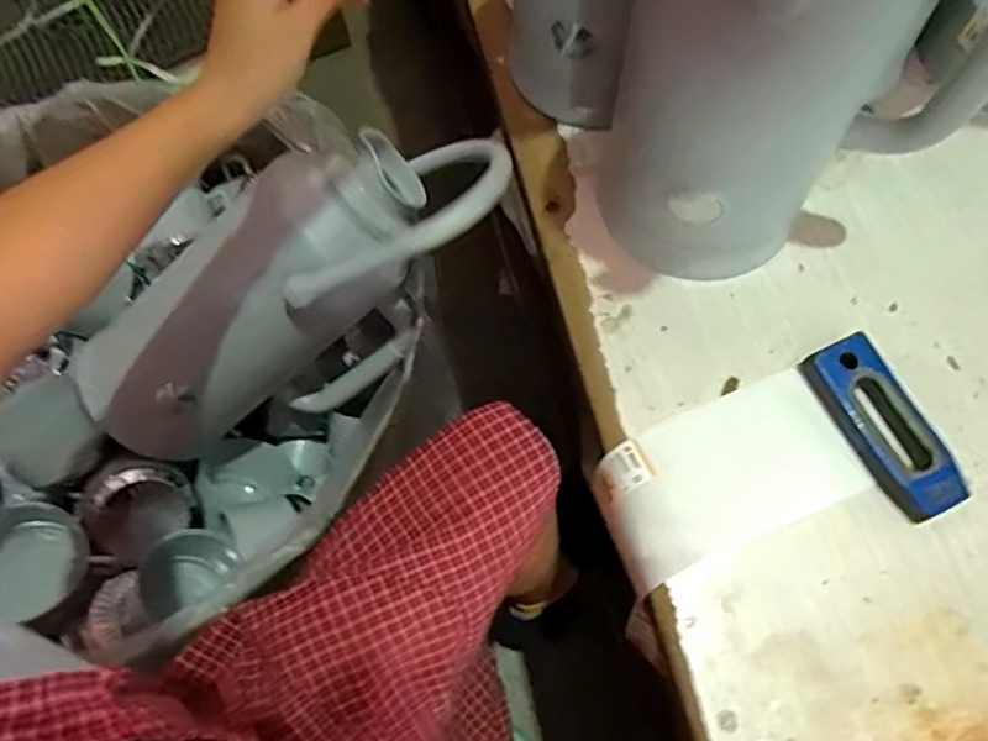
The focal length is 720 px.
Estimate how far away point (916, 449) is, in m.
0.525
